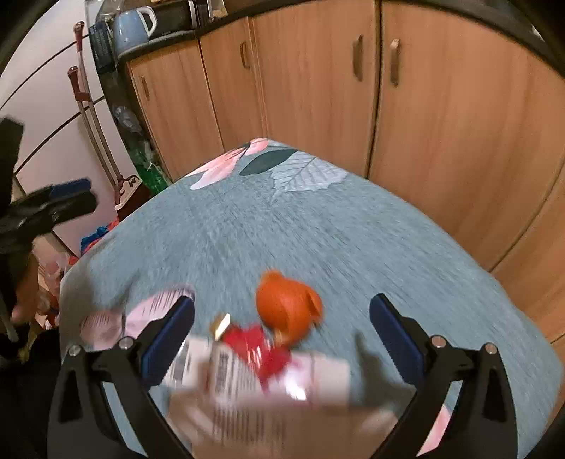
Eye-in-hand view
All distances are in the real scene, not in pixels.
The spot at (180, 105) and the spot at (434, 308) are 112.6 cm apart.
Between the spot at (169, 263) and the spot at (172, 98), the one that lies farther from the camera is the spot at (172, 98).
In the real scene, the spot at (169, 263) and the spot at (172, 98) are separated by 94.8 cm, point to point.
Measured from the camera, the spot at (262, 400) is 11.6 cm away.
